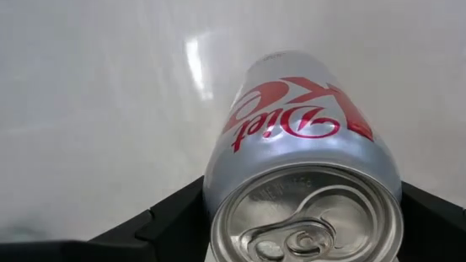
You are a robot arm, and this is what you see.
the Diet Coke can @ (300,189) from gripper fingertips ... 29 millimeters
